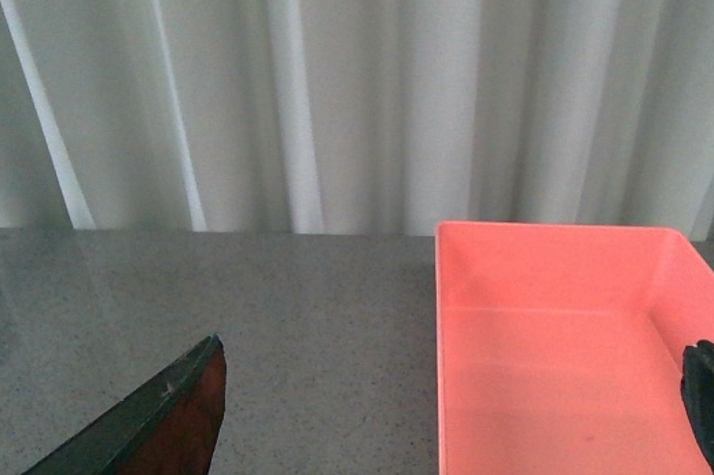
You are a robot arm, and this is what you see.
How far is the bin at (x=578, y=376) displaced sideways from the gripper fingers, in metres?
0.153 metres right
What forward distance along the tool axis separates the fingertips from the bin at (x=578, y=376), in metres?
About 0.286 metres
